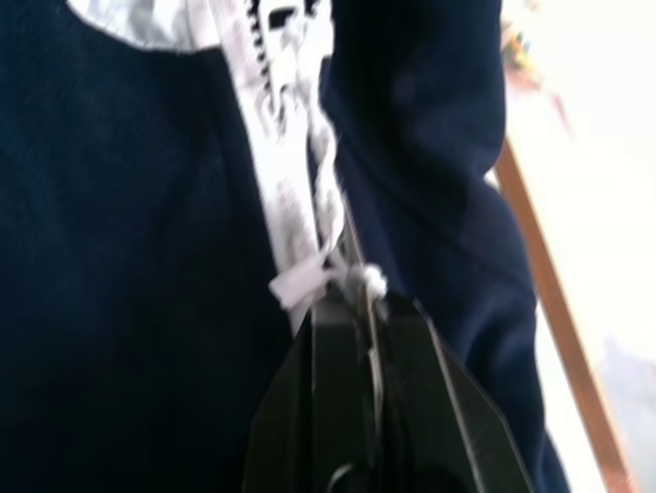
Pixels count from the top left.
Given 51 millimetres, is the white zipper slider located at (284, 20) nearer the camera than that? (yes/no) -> No
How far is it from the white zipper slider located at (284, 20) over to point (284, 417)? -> 77 millimetres
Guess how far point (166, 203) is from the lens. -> 101 millimetres
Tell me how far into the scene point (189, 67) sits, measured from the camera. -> 103 millimetres
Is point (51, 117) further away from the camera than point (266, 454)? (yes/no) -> Yes
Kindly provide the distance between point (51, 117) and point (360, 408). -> 74 millimetres
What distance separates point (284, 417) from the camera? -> 64 millimetres
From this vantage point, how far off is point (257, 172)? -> 95 millimetres
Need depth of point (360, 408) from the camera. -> 63 millimetres
